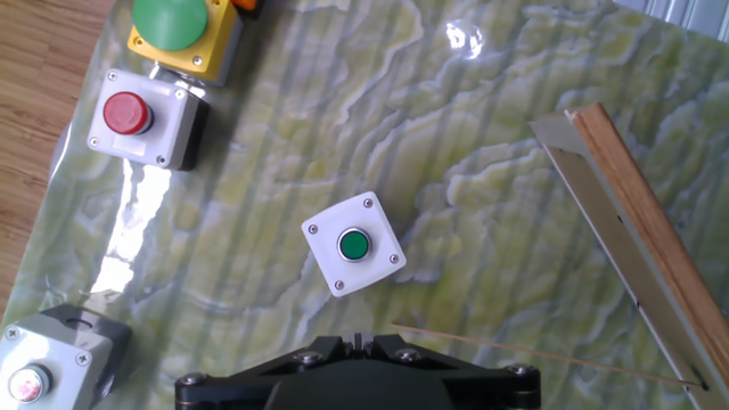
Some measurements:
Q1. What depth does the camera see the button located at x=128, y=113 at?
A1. About 0.414 meters

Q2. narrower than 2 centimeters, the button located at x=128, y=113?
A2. No

